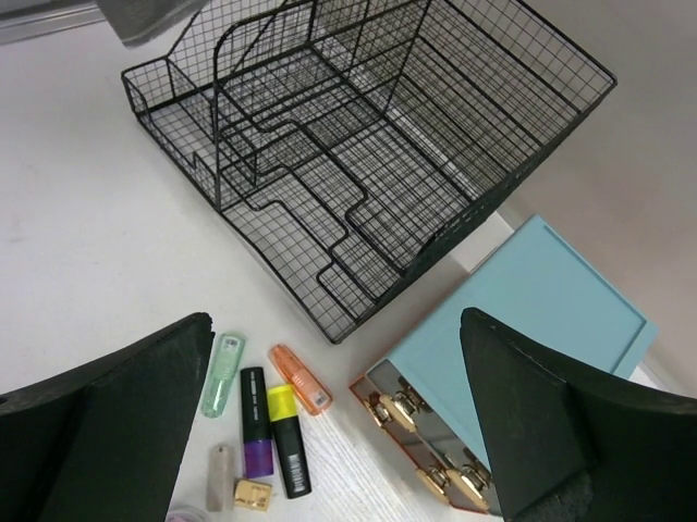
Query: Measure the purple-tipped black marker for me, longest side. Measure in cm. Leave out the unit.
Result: 10.3
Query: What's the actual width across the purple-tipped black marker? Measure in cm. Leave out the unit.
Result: 2.5
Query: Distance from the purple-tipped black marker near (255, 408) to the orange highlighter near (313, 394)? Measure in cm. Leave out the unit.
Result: 5.9
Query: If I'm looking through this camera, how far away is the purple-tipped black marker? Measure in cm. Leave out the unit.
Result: 42.6
